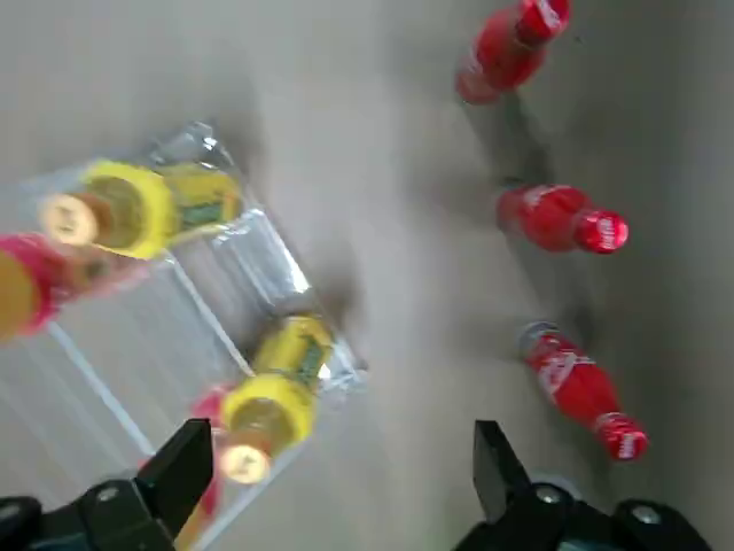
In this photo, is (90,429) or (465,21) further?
(90,429)

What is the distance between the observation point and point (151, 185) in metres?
0.29

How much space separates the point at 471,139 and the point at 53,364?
1.761 ft

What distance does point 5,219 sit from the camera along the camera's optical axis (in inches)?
18.86

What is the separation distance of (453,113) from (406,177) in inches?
2.99

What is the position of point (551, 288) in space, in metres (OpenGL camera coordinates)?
(0.194, -0.007, -0.472)

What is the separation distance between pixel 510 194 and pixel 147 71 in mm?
375

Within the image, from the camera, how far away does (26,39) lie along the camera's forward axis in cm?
43.3

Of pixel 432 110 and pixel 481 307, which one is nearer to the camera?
pixel 432 110

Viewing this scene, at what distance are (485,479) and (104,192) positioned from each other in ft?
0.88

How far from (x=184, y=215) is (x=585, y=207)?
0.29 meters

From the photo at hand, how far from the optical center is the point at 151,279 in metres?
0.49

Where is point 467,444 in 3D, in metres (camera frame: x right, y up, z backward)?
(0.116, -0.192, -0.523)

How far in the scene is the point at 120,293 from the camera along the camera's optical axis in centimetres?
49.3

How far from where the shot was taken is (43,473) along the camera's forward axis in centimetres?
55.9

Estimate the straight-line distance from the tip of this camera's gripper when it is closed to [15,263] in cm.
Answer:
23.2

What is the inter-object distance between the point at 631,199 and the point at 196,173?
41.7cm

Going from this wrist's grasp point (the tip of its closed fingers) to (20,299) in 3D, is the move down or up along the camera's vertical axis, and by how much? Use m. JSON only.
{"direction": "up", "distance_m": 0.041}

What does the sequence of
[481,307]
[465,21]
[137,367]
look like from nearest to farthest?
[465,21]
[481,307]
[137,367]

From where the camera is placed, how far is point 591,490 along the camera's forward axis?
1.742ft

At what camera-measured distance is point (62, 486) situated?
22.16 inches

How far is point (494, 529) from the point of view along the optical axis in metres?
0.08

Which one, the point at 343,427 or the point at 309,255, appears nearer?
the point at 309,255

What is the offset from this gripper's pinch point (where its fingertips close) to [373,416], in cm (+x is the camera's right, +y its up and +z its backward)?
(1.3, -10.6, -36.3)

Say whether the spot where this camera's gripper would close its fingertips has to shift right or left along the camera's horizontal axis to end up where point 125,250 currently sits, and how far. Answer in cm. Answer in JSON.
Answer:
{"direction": "left", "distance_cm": 15.5}

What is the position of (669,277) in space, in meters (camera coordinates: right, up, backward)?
(0.316, 0.005, -0.464)

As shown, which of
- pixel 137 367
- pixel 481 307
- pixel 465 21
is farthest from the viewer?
pixel 137 367
